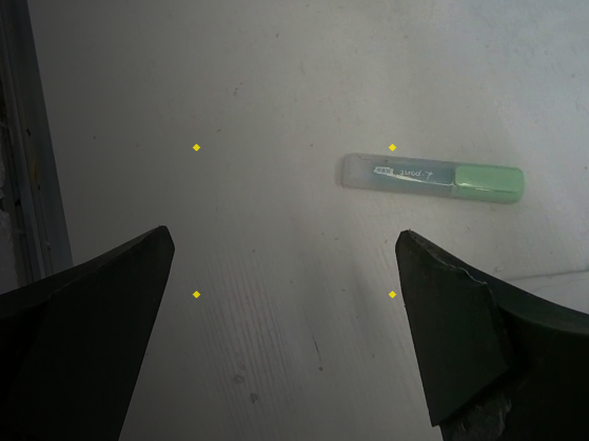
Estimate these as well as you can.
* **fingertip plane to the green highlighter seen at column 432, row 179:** 0.10 m.
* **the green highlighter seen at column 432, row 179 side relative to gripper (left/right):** Right.
